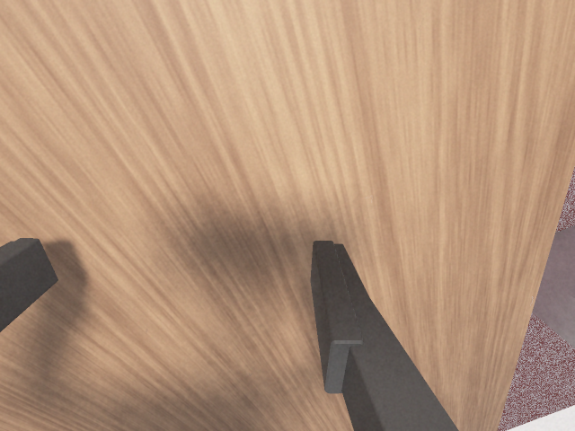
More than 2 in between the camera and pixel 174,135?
Yes
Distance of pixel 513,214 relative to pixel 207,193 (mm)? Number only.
158
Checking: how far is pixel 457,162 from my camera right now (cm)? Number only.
12.1
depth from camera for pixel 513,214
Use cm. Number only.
14.4
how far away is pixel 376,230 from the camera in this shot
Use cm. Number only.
13.2
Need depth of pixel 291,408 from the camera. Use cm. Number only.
20.7
